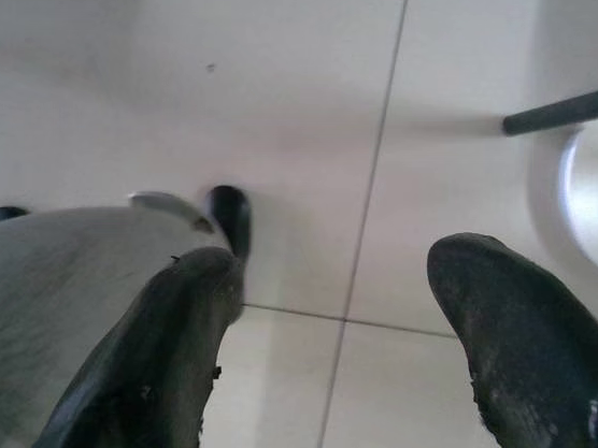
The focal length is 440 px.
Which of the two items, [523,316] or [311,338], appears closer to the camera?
[523,316]

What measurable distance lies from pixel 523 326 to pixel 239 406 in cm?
64.5

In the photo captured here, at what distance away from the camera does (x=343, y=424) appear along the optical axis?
2.160ft

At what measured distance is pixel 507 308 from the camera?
73mm

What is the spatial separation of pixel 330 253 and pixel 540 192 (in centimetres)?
32.7

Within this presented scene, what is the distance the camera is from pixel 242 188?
2.026 ft

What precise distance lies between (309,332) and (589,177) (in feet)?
1.563

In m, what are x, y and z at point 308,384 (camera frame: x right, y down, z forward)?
(0.013, 0.241, 0.650)

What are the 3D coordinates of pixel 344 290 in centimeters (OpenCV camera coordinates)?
(6.7, 9.9, 64.3)

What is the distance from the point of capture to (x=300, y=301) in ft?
2.104

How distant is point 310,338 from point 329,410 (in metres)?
0.116

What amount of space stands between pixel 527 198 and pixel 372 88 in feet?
0.933

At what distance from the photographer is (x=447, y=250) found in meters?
0.096

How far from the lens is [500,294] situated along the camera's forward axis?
75mm

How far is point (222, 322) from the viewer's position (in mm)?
93

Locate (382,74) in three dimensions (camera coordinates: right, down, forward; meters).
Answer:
(0.118, -0.213, 0.612)

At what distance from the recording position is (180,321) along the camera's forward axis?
0.070 m

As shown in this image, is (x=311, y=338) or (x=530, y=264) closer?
(x=530, y=264)

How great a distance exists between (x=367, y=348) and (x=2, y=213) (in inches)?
21.71

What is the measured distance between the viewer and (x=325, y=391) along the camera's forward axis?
25.69 inches
